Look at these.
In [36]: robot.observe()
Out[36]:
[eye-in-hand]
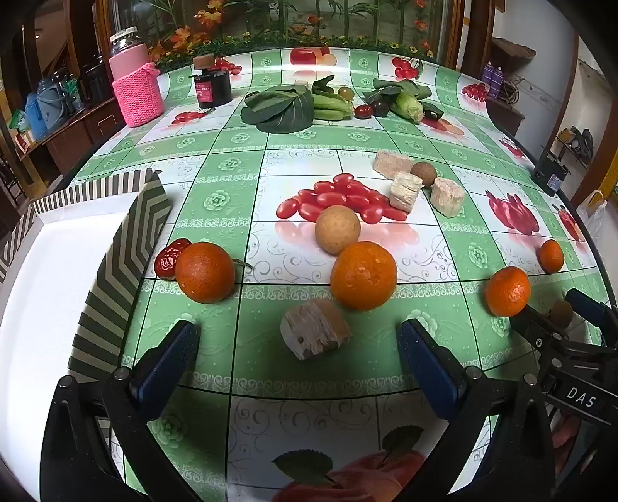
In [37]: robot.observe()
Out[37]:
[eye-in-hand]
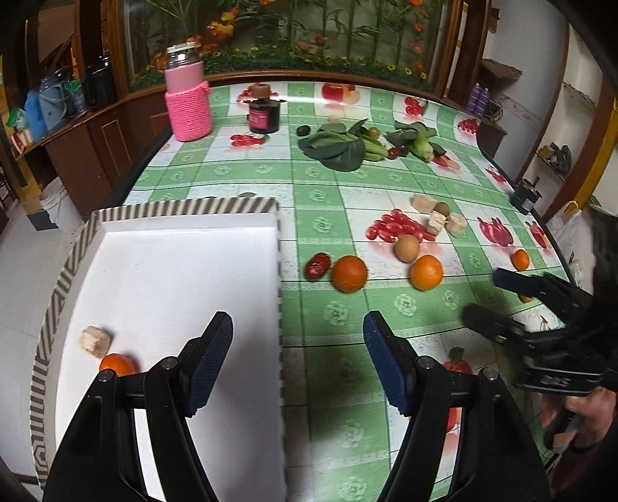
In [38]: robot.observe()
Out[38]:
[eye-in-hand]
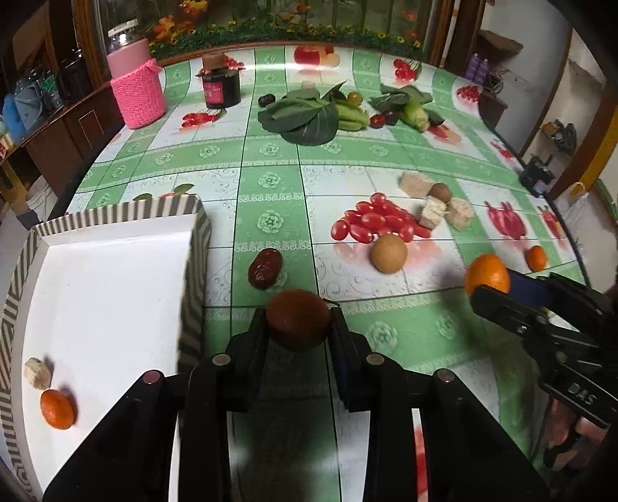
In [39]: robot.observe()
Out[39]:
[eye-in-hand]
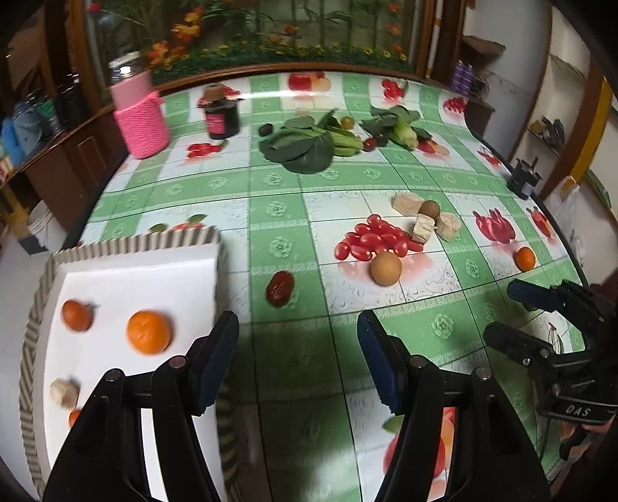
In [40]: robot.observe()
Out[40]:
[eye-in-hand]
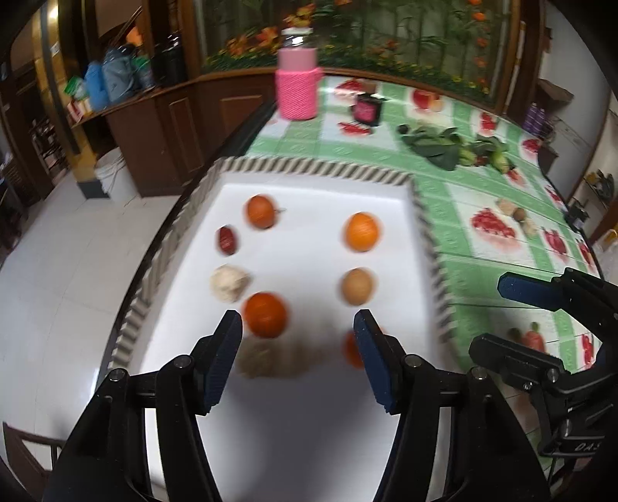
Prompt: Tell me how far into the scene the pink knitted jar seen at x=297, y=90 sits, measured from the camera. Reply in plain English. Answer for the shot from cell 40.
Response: The pink knitted jar seen at x=297, y=90 lies at roughly 35.1 cm from the camera.

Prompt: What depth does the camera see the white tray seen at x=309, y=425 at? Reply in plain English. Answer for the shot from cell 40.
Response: The white tray seen at x=309, y=425 is at a depth of 12.5 cm.

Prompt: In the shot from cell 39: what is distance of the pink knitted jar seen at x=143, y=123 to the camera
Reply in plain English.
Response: Looking through the camera, the pink knitted jar seen at x=143, y=123 is about 27.1 cm away.

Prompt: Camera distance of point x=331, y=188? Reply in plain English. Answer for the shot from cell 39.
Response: The image puts point x=331, y=188 at a depth of 26.4 cm.

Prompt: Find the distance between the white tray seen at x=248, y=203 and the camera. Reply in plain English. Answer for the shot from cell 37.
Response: Measured from the camera, the white tray seen at x=248, y=203 is 21.9 cm away.

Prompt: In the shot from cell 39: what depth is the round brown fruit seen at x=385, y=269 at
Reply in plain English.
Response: The round brown fruit seen at x=385, y=269 appears at a camera distance of 17.7 cm.

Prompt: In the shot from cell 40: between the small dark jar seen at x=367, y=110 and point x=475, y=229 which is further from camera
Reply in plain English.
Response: Depth comparison of the small dark jar seen at x=367, y=110 and point x=475, y=229: the farther is the small dark jar seen at x=367, y=110.

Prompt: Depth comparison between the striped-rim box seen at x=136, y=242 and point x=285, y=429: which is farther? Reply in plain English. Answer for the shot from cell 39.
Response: Seen from the camera, of the striped-rim box seen at x=136, y=242 and point x=285, y=429 the further one is the striped-rim box seen at x=136, y=242.

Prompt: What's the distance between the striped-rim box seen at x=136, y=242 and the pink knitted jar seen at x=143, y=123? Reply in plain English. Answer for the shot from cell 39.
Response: The direct distance between the striped-rim box seen at x=136, y=242 and the pink knitted jar seen at x=143, y=123 works out to 23.4 cm.

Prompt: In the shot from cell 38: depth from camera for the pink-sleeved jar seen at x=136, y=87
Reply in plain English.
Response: The depth of the pink-sleeved jar seen at x=136, y=87 is 22.1 cm.

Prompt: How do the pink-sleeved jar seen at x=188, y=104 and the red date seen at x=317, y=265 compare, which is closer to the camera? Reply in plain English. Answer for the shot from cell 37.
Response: From the camera's viewpoint, the closer of the pink-sleeved jar seen at x=188, y=104 and the red date seen at x=317, y=265 is the red date.

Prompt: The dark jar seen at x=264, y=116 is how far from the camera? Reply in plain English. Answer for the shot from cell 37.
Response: The image puts the dark jar seen at x=264, y=116 at a depth of 35.9 cm.

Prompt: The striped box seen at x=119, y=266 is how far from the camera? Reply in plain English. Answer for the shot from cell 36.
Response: The estimated depth of the striped box seen at x=119, y=266 from the camera is 10.8 cm.

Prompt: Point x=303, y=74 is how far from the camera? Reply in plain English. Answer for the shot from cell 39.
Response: Relative to the camera, point x=303, y=74 sits at a depth of 39.0 cm.

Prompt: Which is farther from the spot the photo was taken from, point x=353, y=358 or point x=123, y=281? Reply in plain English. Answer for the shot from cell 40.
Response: From the camera's viewpoint, the farther of point x=353, y=358 and point x=123, y=281 is point x=123, y=281.

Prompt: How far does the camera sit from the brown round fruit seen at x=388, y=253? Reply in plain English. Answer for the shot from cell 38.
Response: In camera coordinates, the brown round fruit seen at x=388, y=253 has a depth of 15.2 cm.

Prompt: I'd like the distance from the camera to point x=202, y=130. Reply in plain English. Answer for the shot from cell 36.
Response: Along the camera's viewing axis, point x=202, y=130 is 25.0 cm out.

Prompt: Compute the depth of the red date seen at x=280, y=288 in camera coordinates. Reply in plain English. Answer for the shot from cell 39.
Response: From the lens, the red date seen at x=280, y=288 is about 17.6 cm away.

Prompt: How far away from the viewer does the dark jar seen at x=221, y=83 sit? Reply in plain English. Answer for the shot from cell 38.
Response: The distance between the lens and the dark jar seen at x=221, y=83 is 26.4 cm.

